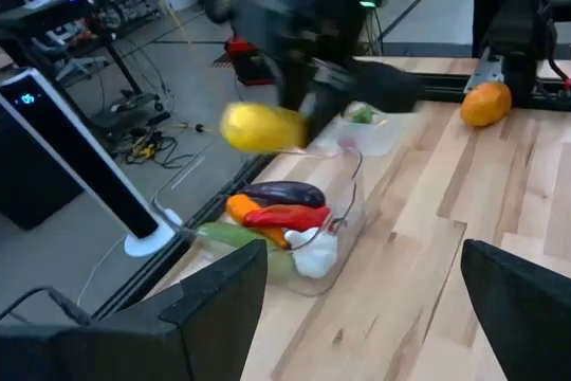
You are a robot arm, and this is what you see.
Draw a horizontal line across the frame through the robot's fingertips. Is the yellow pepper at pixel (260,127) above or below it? Above.
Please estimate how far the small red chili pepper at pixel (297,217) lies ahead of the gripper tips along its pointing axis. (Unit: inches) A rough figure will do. 12in.
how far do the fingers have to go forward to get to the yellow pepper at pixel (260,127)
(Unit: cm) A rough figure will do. 19cm.
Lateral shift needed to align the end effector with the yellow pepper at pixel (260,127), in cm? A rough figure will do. 7cm to the left.
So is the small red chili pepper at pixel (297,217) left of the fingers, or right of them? Left.
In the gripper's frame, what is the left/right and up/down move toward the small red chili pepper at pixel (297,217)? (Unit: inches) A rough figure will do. 2in to the left and 5in down.
